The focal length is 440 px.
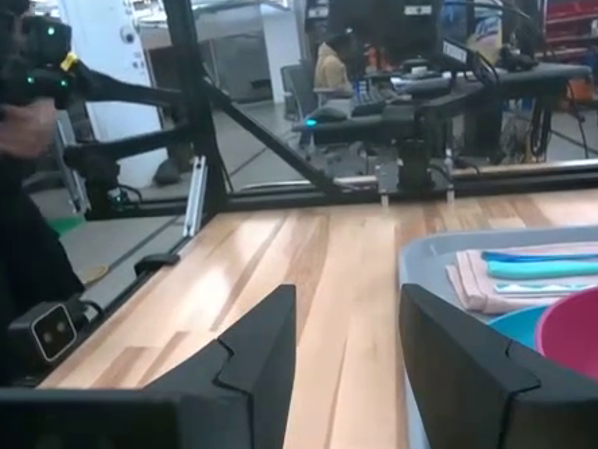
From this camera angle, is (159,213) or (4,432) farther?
(159,213)

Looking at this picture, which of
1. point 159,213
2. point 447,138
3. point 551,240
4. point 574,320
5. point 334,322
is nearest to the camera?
point 574,320

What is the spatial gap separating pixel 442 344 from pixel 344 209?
664 millimetres

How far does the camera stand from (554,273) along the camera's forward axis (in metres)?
0.425

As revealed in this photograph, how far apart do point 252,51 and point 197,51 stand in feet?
13.839

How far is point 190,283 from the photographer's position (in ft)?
1.795

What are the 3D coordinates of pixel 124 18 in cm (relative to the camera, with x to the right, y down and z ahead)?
(-156.2, -184.7, 389.8)

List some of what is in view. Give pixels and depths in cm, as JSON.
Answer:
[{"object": "tray", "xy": [439, 255], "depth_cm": 51.3}]

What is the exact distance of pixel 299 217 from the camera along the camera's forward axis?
73.1 cm

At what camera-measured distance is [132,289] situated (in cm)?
55.7

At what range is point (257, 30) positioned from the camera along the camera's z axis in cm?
460.2

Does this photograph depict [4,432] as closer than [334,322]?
Yes

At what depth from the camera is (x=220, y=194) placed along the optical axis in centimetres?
81.3

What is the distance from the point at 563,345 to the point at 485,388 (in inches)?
9.03

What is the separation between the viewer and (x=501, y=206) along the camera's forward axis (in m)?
0.655

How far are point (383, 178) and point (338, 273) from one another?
0.987 ft

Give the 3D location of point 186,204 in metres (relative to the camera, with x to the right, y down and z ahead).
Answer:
(-0.213, -0.038, 0.829)

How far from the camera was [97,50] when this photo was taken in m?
3.938
